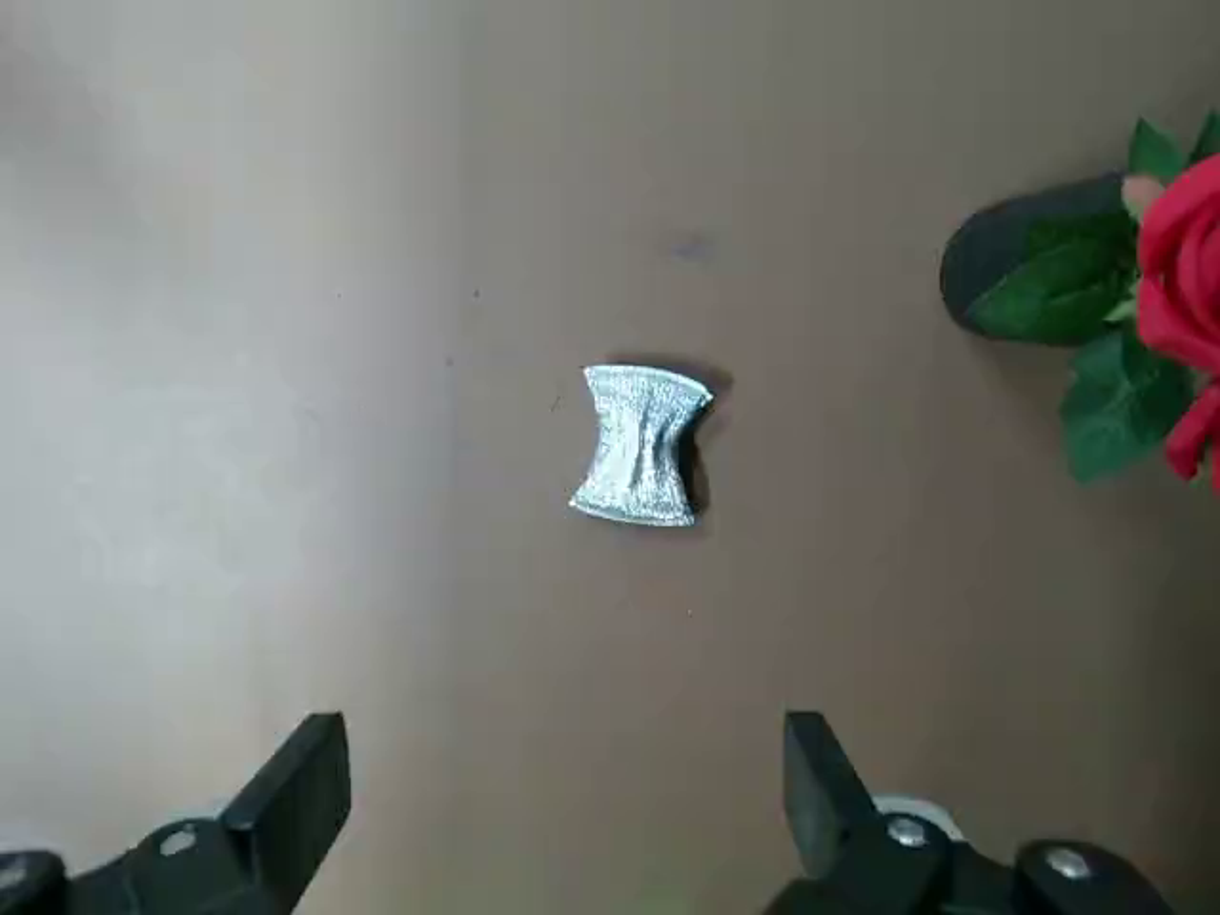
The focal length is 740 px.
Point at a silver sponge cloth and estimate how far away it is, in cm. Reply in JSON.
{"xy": [645, 405], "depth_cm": 54.9}
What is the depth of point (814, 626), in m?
0.600
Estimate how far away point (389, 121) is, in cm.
53.2
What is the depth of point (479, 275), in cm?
55.2
